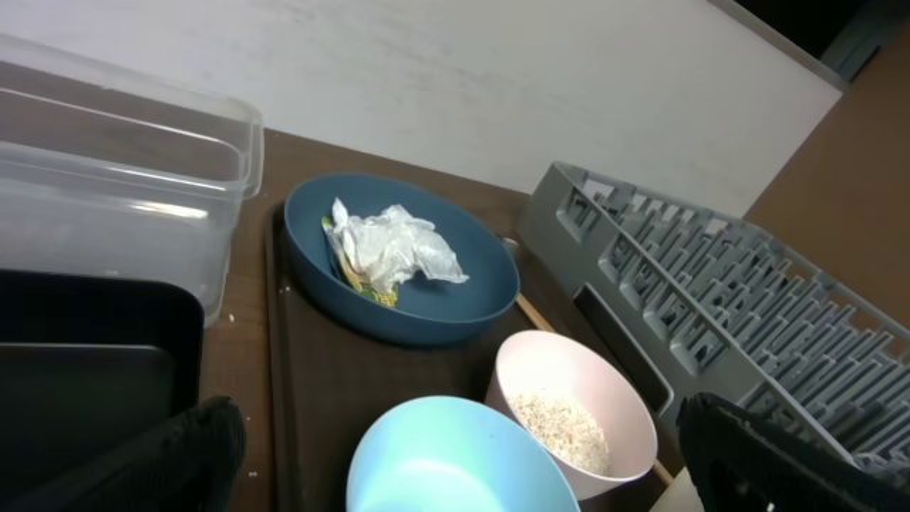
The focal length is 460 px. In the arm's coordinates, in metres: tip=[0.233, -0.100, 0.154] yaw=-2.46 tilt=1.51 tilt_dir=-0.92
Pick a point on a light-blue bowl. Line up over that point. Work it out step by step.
Light-blue bowl: pixel (442, 455)
Spot straight below the gripper: below the picture
Gap right in the picture: about 0.058 m
Gap up in the picture: about 0.106 m
Picture right, in the arm's axes = (cos(yaw), sin(yaw)) = (cos(-2.46), sin(-2.46)) = (-0.777, -0.630)
Picture up, in the arm's axes = (-sin(yaw), cos(yaw)) = (0.630, -0.777)
Move = gap right * picture right + gap up * picture up = 0.058 * (-0.777, -0.630) + 0.106 * (0.630, -0.777) = (0.022, -0.119) m
New position = tip + move = (0.233, -0.100) + (0.022, -0.119) = (0.255, -0.219) m
Distance to move = sqrt(0.022^2 + (-0.119)^2) = 0.121 m
Already lined up (within 0.02 m)? 0.121 >= 0.02, so no
